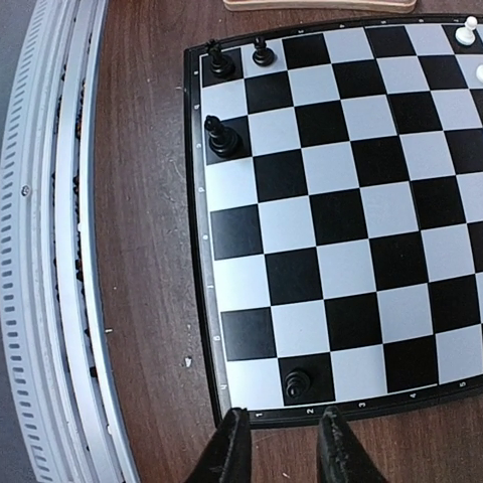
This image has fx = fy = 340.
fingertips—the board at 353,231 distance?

Estimated at 5.1 inches.

